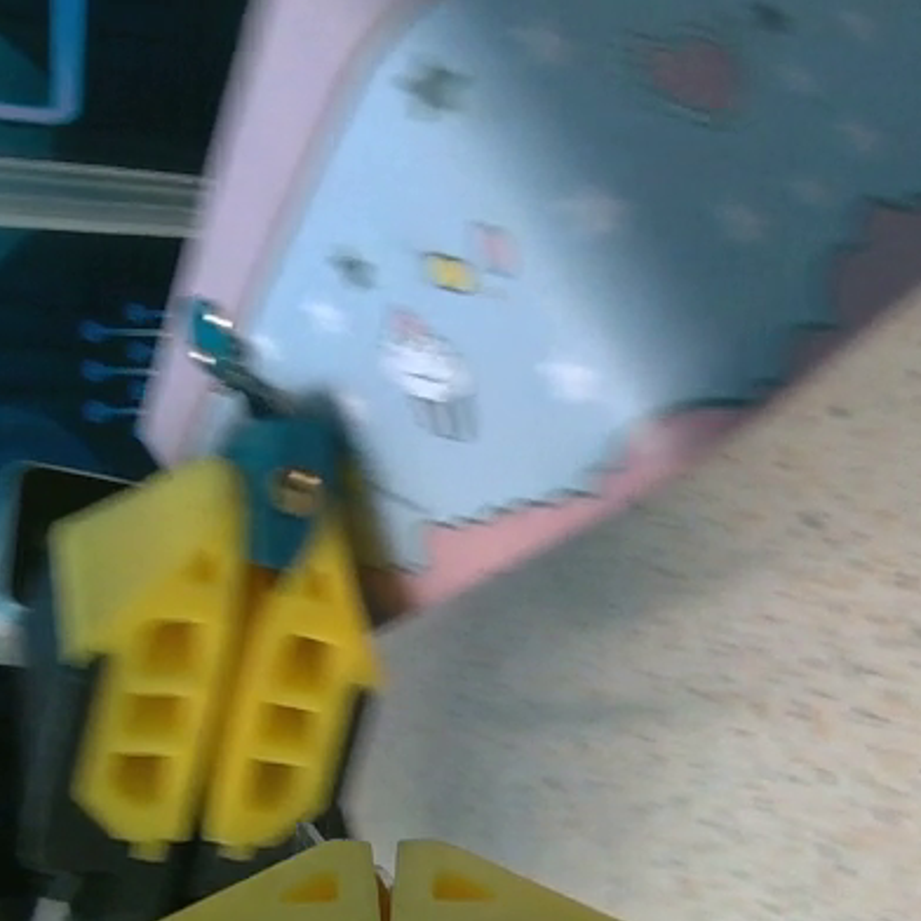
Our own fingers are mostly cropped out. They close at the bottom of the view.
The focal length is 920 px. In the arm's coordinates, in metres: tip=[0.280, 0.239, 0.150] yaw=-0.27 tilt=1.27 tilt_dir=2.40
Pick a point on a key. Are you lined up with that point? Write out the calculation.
Key: at (384, 901)
Going straight down, the gripper lands: right of the image
Gap right in the image ≈ 0.015 m (measured in the arm's xy plane; from this camera angle, the point appears left of the landing spot)
Gap up in the image ≈ 0.005 m
Image right, in the arm's axes = (cos(yaw), sin(yaw)) = (cos(-0.27), sin(-0.27)) = (0.964, -0.267)
Image up, in the arm's axes = (-sin(yaw), cos(yaw)) = (0.267, 0.964)
Move = gap right × image right + gap up × image up = 0.015 × (0.964, -0.267) + 0.005 × (0.267, 0.964) = (0.016, 0.001) m
New position = tip + move = (0.280, 0.239) + (0.016, 0.001) = (0.296, 0.240) m
Distance to move = √(0.016² + 0.001²) = 0.016 m
Lined up (within 0.02 m)? 0.016 < 0.02, so yes
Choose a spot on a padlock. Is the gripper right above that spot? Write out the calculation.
Padlock: at (290, 473)
Going straight down, the gripper lands: right of the image
Gap right in the image ≈ -0.056 m
Gap up in the image ≈ 0.047 m
Image right, in the arm's axes = (cos(yaw), sin(yaw)) = (cos(-0.27), sin(-0.27)) = (0.964, -0.267)
Image up, in the arm's axes = (-sin(yaw), cos(yaw)) = (0.267, 0.964)
Move = gap right × image right + gap up × image up = -0.056 × (0.964, -0.267) + 0.047 × (0.267, 0.964) = (-0.041, 0.060) m
New position = tip + move = (0.280, 0.239) + (-0.041, 0.060) = (0.239, 0.299) m
Distance to move = √((-0.041)² + 0.060²) = 0.073 m
Lined up (within 0.02 m)? 0.073 ≥ 0.02, so no
